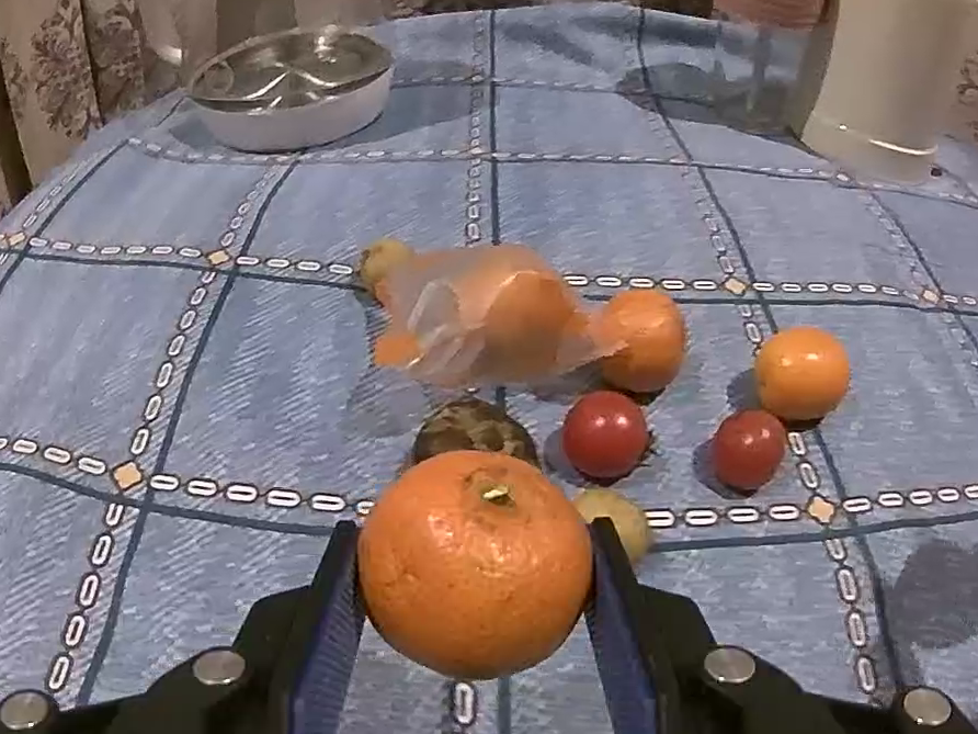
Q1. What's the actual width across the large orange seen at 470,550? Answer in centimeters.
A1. 3.7 centimeters

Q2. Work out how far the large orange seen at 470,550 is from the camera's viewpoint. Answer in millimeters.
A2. 98 millimeters

